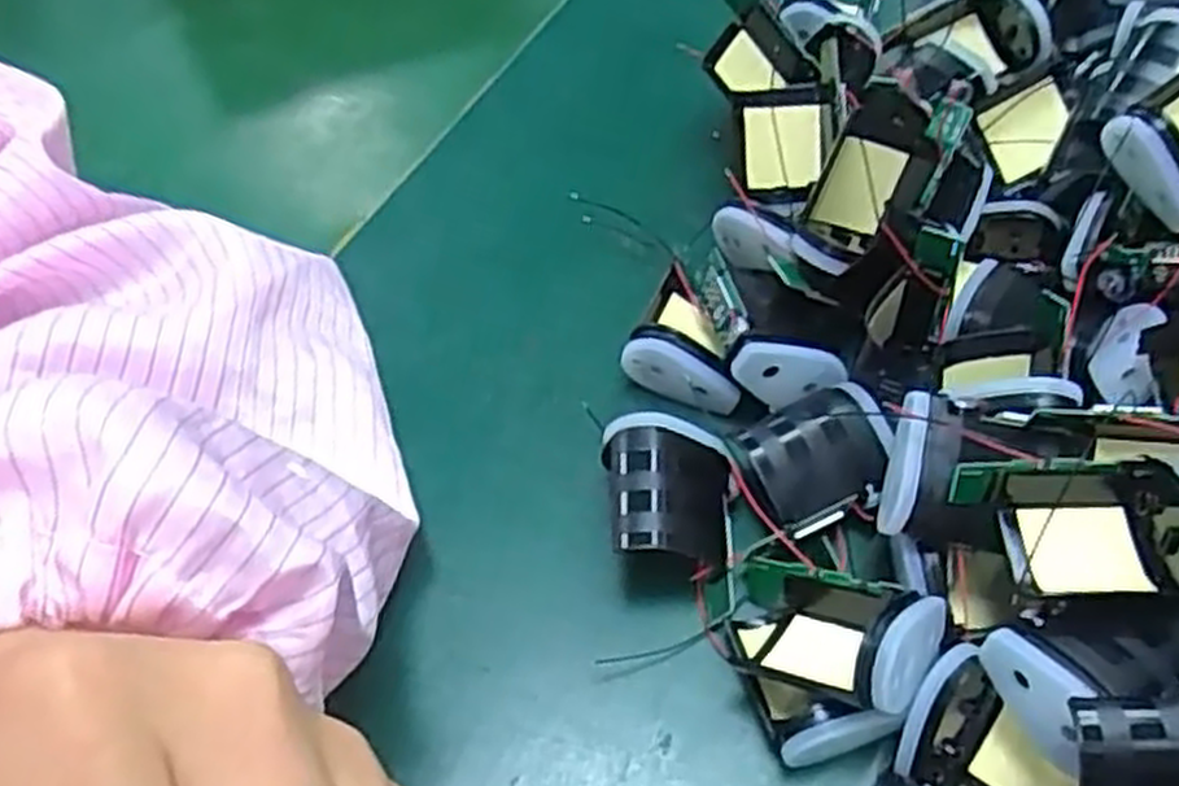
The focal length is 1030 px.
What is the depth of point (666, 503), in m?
0.262
